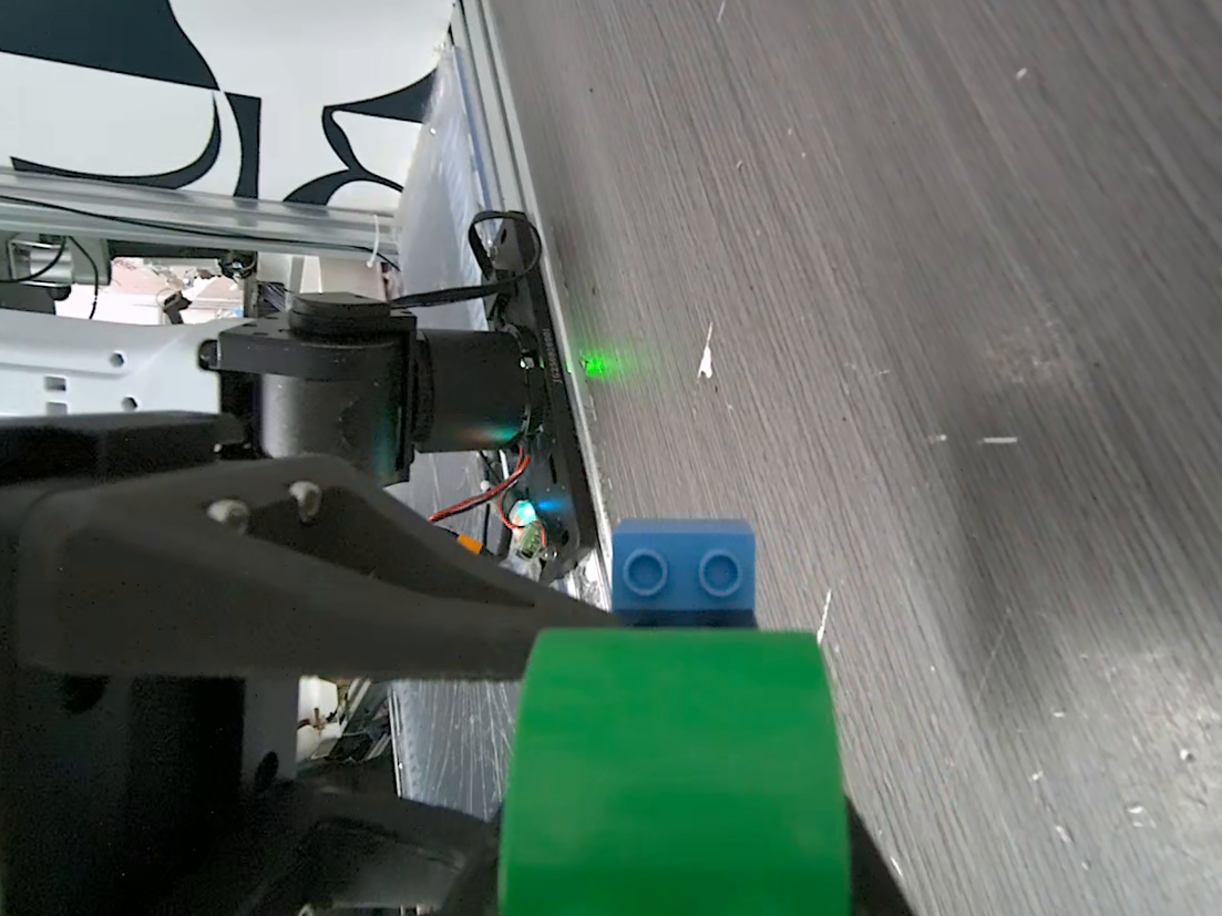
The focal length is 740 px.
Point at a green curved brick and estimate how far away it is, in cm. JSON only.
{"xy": [673, 845], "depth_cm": 6.7}
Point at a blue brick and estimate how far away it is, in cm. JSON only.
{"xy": [679, 564], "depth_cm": 15.8}
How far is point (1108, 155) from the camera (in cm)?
15.7
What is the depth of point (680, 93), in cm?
29.9
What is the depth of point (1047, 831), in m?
0.171
